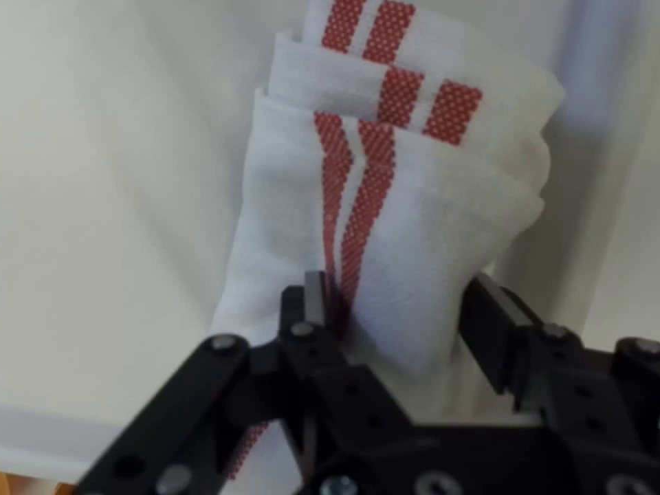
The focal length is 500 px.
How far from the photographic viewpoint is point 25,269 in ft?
0.685

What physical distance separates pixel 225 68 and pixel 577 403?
15.4 centimetres

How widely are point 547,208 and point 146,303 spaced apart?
16.5 cm

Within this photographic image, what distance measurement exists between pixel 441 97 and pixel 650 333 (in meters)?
0.143

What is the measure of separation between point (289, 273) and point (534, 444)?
0.307 feet

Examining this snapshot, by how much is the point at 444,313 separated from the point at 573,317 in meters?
0.089

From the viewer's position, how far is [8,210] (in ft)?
0.661

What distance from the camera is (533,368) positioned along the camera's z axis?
0.124m

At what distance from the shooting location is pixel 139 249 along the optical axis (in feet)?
0.671

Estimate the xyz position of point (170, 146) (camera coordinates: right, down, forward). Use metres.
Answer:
(-0.062, -0.039, 0.192)

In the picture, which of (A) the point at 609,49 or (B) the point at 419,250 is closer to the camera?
(B) the point at 419,250

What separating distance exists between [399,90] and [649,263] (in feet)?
0.426

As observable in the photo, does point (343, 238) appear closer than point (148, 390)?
Yes

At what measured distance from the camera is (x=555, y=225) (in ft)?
0.642

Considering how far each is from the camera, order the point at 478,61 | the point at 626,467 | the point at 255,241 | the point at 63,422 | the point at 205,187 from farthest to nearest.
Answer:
the point at 63,422, the point at 205,187, the point at 255,241, the point at 478,61, the point at 626,467

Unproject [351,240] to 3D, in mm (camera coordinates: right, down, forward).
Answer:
(6, -2, 147)

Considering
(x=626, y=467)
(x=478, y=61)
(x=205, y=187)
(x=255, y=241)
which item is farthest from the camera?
(x=205, y=187)

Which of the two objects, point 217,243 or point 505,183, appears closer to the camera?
point 505,183

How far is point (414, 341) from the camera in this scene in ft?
0.485

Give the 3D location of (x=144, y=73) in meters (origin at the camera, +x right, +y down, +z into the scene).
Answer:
(-0.069, -0.065, 0.184)

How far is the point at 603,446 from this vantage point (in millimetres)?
84

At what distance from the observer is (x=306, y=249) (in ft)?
0.540

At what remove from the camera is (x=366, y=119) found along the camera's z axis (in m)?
0.146
